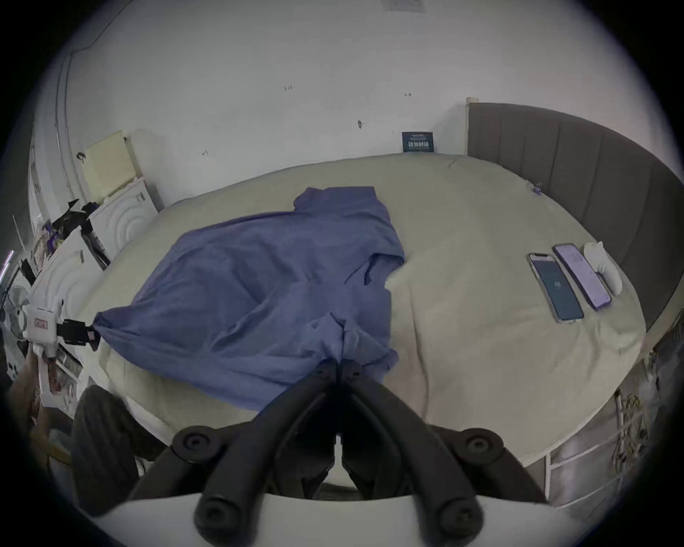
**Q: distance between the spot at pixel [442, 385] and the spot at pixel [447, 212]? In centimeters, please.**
34.6

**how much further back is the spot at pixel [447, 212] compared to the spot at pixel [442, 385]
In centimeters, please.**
21.4

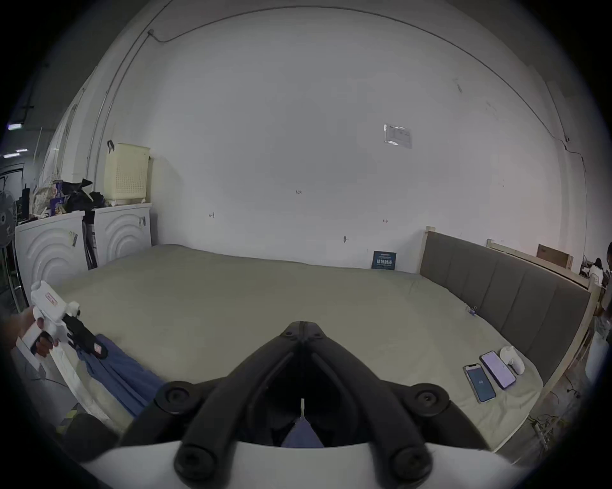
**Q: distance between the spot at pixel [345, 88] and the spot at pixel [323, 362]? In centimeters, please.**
152.1

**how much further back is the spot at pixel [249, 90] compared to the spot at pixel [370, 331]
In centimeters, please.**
49.1

